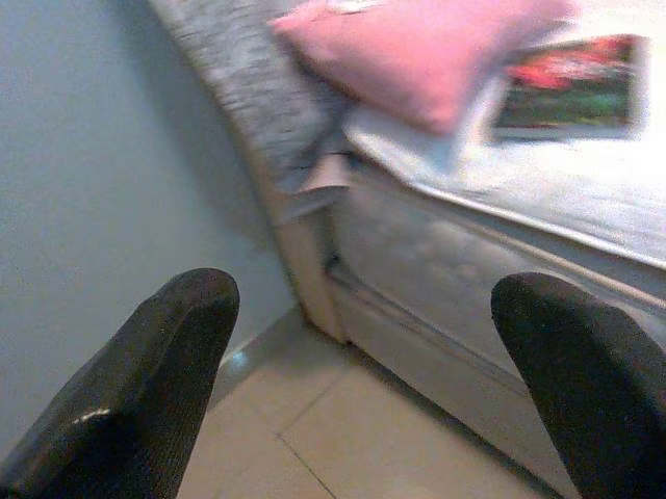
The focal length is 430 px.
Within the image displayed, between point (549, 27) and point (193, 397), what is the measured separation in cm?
72.9

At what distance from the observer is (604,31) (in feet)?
2.113

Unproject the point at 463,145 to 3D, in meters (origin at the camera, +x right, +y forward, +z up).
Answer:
(0.157, 0.526, 0.130)

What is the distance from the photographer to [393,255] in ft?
2.219

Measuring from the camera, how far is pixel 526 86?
0.549 meters

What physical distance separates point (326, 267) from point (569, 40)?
0.560m

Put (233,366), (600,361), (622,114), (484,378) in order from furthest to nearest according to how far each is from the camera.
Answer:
(233,366) → (484,378) → (622,114) → (600,361)

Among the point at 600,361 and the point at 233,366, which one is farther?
the point at 233,366

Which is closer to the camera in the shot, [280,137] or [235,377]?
[280,137]

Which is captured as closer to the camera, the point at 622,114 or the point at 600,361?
the point at 600,361

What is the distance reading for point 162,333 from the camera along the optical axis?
7.0cm

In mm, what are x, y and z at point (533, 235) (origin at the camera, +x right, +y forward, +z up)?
(214, 461, 16)

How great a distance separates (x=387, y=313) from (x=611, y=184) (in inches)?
18.09

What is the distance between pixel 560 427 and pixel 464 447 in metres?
0.841

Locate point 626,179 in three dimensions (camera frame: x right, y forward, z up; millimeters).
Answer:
(279, 406, 68)

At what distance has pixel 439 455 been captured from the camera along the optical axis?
2.672 ft

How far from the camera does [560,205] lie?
1.410 feet

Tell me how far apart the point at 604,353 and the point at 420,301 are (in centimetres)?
63.3

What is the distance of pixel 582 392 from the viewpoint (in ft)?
0.235

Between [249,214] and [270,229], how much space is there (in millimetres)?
62

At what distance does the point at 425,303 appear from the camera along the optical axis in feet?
2.238

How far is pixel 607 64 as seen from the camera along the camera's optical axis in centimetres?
53.1

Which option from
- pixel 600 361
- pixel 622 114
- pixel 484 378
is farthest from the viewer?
pixel 484 378
